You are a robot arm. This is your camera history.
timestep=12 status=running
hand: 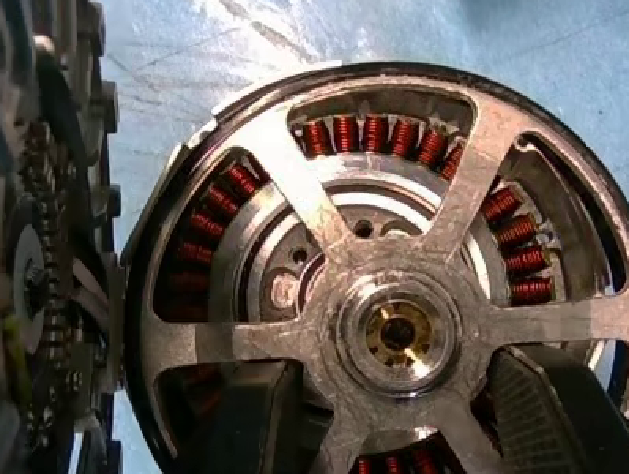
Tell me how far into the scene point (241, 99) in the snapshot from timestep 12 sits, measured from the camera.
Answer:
10.1 cm
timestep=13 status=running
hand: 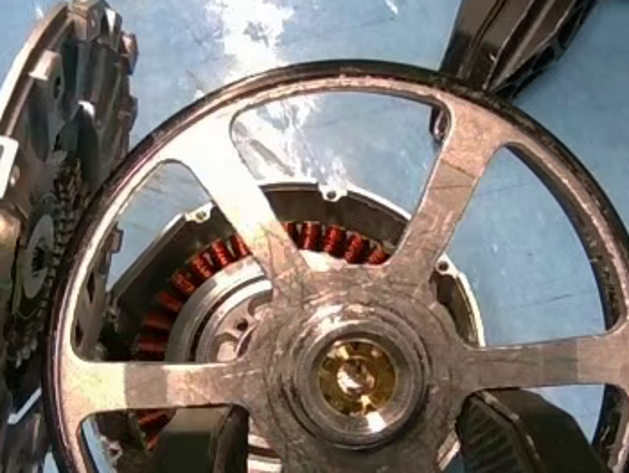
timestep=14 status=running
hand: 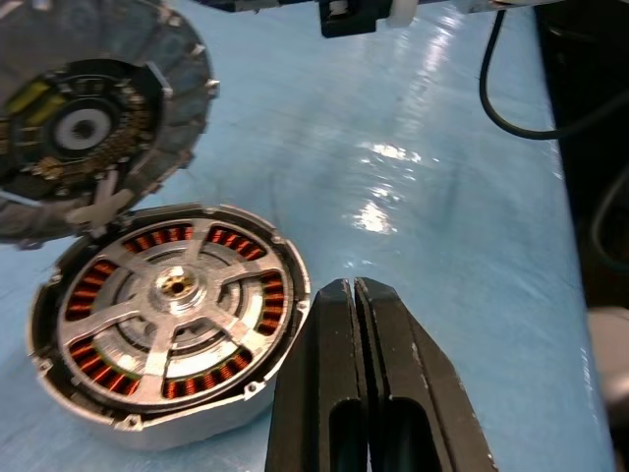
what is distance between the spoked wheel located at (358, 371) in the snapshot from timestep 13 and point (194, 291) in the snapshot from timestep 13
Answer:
5.8 cm
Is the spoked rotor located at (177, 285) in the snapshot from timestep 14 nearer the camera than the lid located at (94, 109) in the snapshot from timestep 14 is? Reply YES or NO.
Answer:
NO
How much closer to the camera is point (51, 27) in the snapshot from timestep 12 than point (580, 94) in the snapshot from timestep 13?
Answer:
14.6 cm
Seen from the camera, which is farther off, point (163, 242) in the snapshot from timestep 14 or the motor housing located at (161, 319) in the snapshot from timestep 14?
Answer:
point (163, 242) in the snapshot from timestep 14
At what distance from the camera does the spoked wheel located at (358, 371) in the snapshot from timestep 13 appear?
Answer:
8.8 cm
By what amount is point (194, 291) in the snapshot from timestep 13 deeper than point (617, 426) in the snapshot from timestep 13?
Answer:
4.2 cm
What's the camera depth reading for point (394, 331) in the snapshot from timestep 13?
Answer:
8.8 cm
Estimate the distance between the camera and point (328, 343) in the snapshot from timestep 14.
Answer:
7.2 cm
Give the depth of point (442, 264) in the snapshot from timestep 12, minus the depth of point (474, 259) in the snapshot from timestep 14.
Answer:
-11.3 cm
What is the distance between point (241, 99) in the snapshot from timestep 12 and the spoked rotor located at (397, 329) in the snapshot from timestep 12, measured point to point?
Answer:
4.4 cm
